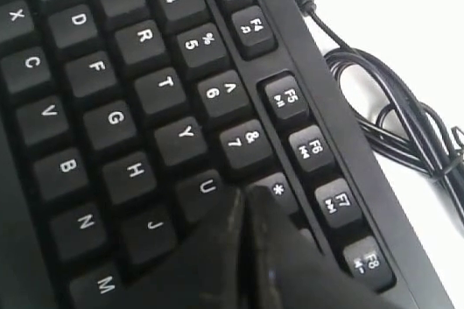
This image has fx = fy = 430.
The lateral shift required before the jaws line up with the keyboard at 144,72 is 0.034 metres to the left.
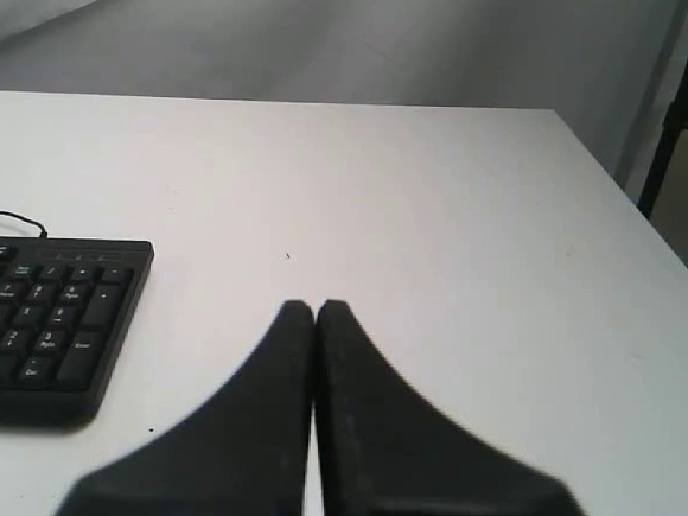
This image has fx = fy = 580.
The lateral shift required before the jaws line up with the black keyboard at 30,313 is 0.159 metres to the left.
